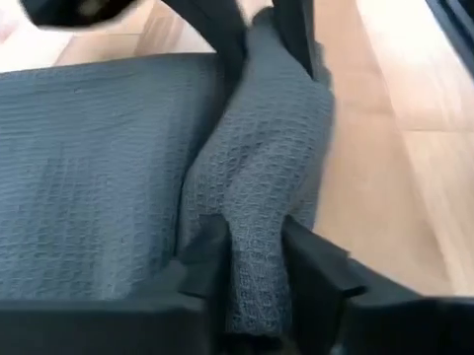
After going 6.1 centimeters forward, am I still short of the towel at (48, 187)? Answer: Nope
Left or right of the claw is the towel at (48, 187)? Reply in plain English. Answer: From what I can see, left.
